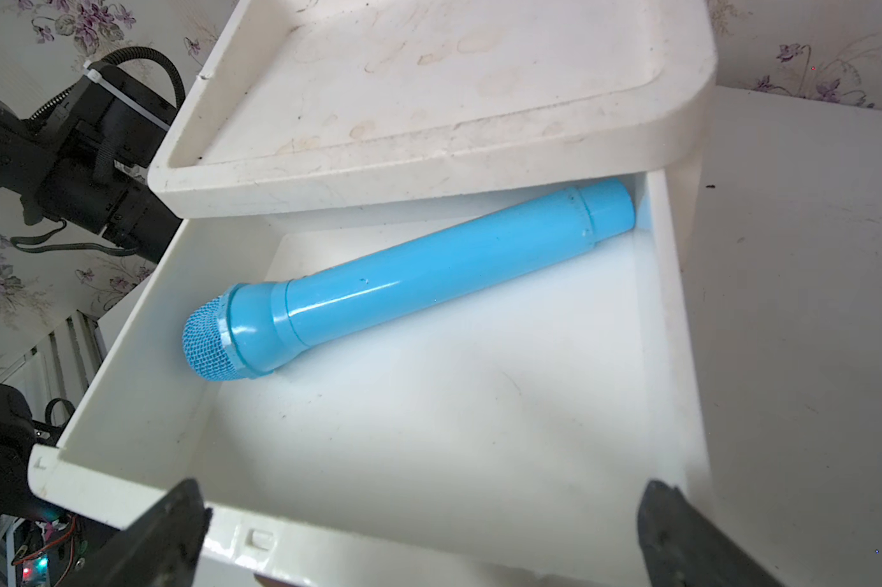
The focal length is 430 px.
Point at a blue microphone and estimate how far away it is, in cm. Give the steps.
Pixel: (246, 333)
Edge pixels: (185, 354), (624, 187)
Size in the image = √((624 − 185)² + (354 − 187)²) = 470 px
Physical size ≈ 22.2 cm
Depth = focal length × physical size ÷ size in the image = 430 × 22.2 ÷ 470 = 20.3 cm
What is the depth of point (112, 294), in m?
0.69
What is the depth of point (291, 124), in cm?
23.1
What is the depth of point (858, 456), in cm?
26.3
